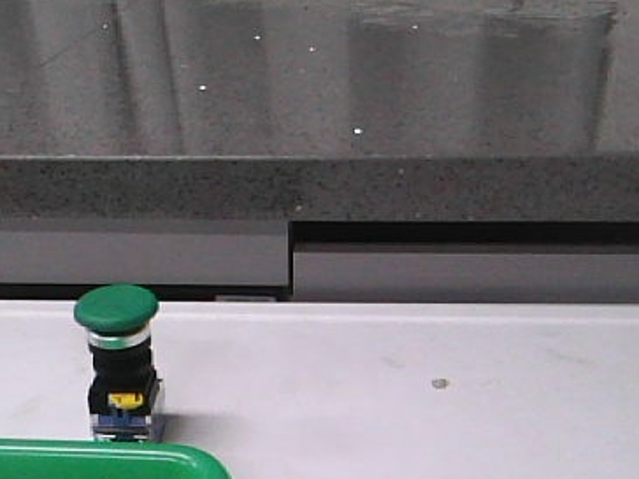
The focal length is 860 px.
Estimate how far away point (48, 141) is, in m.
0.543
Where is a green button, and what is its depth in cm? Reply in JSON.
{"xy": [116, 309], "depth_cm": 38.7}
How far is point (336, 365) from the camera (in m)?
0.483
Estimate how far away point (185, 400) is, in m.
0.461
